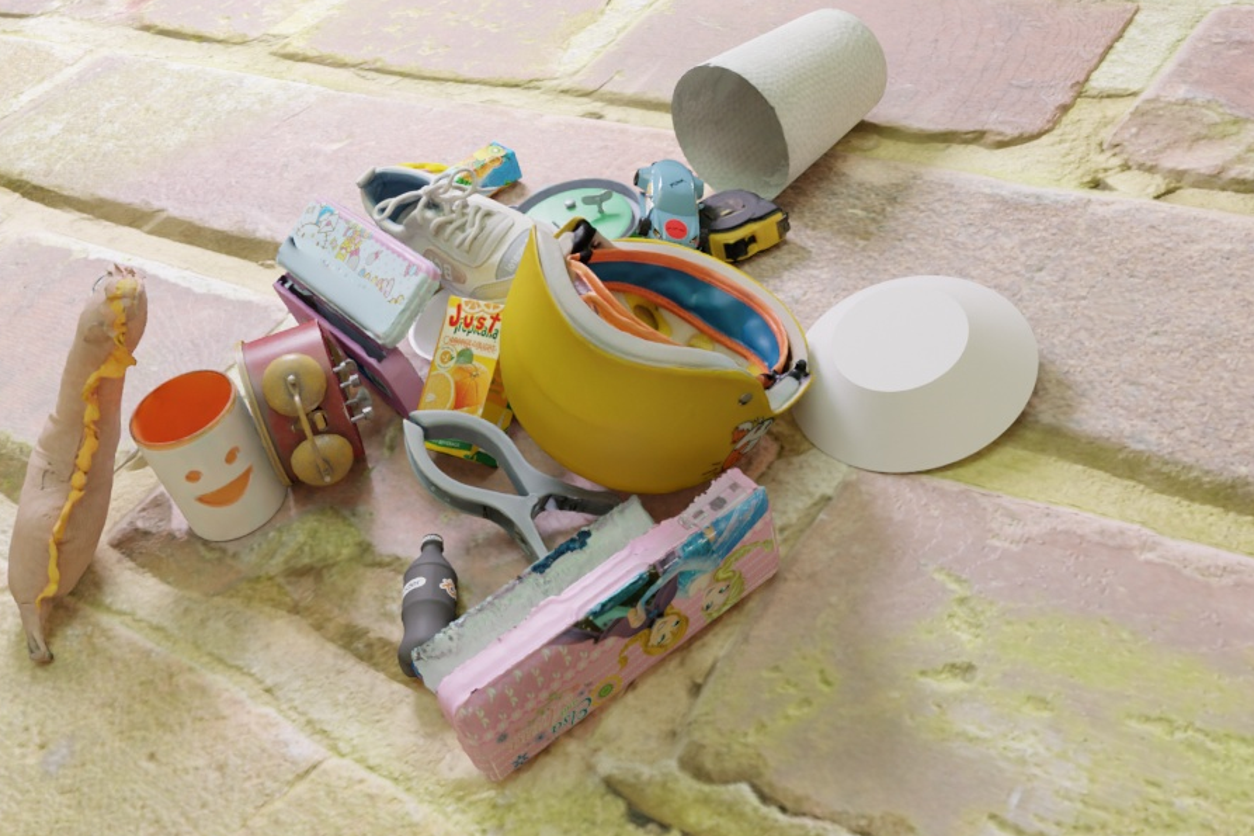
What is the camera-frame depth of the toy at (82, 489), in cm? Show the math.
Edges: (130, 268), (32, 661)
Physical span across the line of sight ≈ 29.1 cm
Apparent span = √((130 − 32)² + (661 − 268)²) = 405 px
Focal length ≈ 1290 px
Distance from the camera = focal length × physical span / apparent span = 1290 × 29.1 / 405 = 92.7 cm
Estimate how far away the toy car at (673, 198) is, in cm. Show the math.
Edges: (672, 159), (673, 243)
Physical span across the line of sight ≈ 6.9 cm
Apparent span = √((673 − 672)² + (243 − 159)²) = 84 px
Distance from the camera = focal length × physical span / apparent span = 1290 × 6.9 / 84 = 106.0 cm
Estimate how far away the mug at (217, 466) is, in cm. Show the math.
Edges: (167, 379), (250, 534)
Physical span across the line of sight ≈ 13.1 cm
Apparent span = √((250 − 167)² + (534 − 379)²) = 176 px
Distance from the camera = focal length × physical span / apparent span = 1290 × 13.1 / 176 = 96.0 cm
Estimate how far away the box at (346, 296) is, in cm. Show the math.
Edges: (277, 251), (422, 386)
Physical span across the line of sight ≈ 16.0 cm
Apparent span = √((422 − 277)² + (386 − 251)²) = 198 px
Distance from the camera = focal length × physical span / apparent span = 1290 × 16.0 / 198 = 104.2 cm
